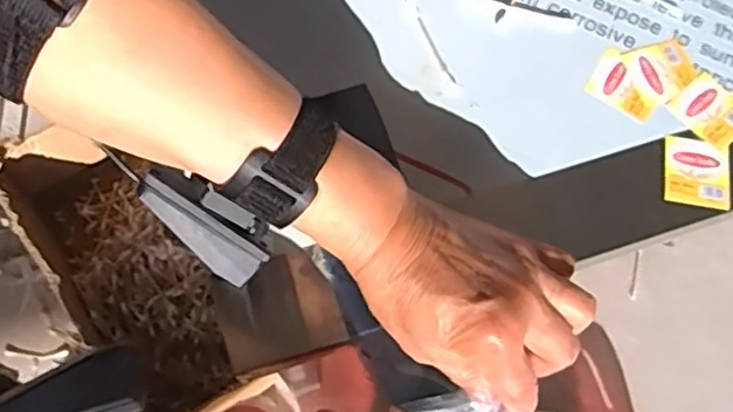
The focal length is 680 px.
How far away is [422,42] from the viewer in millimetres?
434

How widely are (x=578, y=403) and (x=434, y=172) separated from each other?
0.52 m

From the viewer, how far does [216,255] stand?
13.10 inches

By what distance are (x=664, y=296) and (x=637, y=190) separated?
0.52m

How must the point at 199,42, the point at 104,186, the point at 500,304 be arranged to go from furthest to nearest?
the point at 104,186, the point at 500,304, the point at 199,42

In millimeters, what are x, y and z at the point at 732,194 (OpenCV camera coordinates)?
(221, -7, 408)

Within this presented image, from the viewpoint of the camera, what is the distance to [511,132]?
0.41m

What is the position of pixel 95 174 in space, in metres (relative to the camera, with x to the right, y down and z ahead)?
(-0.335, -0.038, 0.835)

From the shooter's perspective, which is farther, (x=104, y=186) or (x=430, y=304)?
(x=104, y=186)

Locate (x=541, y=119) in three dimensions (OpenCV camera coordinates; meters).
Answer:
(0.109, -0.053, 0.420)

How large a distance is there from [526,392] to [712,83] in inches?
9.61

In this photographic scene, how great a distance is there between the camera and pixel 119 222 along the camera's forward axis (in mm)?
798

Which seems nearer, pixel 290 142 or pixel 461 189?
pixel 290 142

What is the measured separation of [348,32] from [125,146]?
0.630 ft

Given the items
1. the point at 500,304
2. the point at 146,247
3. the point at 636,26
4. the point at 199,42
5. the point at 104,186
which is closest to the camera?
the point at 199,42

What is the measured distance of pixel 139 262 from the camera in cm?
74.6

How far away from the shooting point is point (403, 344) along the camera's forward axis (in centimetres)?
33.9

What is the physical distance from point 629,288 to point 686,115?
49.0 centimetres

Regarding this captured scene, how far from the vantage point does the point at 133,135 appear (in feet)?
0.91

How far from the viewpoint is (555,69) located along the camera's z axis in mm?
432

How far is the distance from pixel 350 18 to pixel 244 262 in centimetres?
18.9

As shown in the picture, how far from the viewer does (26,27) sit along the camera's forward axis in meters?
0.23
